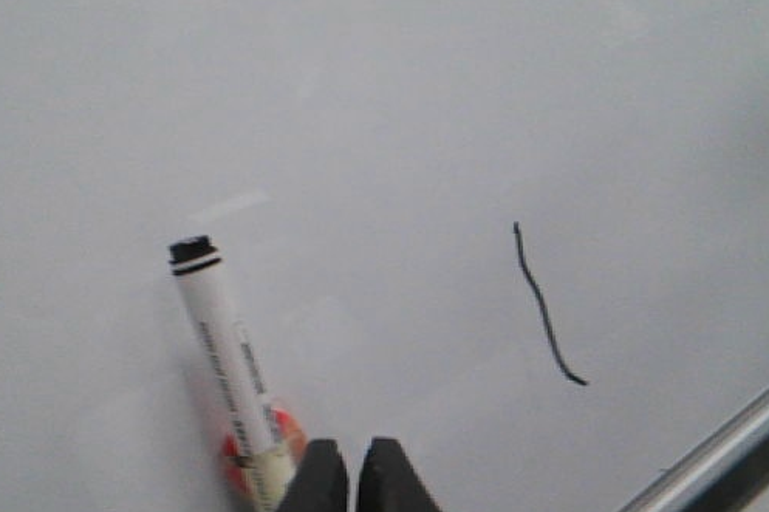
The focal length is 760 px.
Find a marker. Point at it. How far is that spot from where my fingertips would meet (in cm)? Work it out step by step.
Where the fingertips would meet: at (349, 493), depth ≈ 11.6 cm
Marker: at (263, 458), depth ≈ 23.9 cm
Ahead = object depth - fingertip depth = 23.9 - 11.6 = 12.3 cm
Right of the fingertips ≈ -2.7 cm
Down from the fingertips ≈ 2.4 cm
Straight-line distance = √(ahead² + right² + down²) = √(12.3² + (-2.7)² + 2.4²) = 12.8 cm
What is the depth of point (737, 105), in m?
0.382
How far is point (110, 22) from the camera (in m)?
0.234
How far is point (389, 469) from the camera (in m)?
0.100
